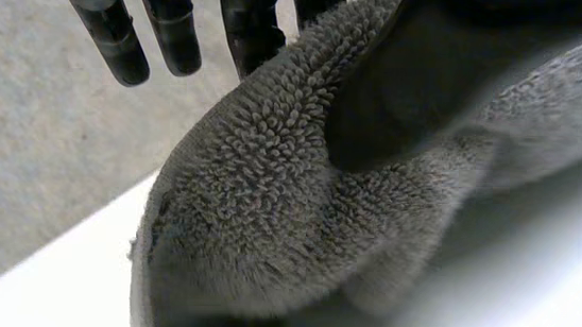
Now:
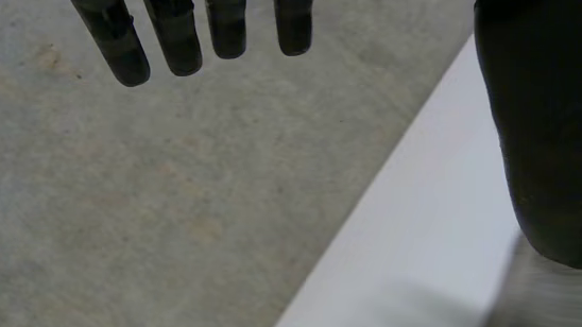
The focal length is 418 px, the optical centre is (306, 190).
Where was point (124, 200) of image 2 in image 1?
out of view
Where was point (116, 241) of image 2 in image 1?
out of view
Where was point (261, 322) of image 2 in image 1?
[23, 245]
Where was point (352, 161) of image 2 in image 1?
[162, 135]
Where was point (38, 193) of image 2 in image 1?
out of view
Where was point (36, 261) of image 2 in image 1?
out of view
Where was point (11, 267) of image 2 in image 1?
out of view
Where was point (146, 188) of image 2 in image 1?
out of view
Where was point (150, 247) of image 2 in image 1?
out of view
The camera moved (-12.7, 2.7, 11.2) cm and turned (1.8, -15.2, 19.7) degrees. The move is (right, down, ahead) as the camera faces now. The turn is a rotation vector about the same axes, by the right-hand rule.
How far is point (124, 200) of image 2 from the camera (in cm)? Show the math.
In image 1: out of view, so can't triangulate
Estimated depth ≈ 49.8 cm
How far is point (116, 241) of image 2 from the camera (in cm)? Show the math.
In image 1: out of view, so can't triangulate
Estimated depth ≈ 49.5 cm
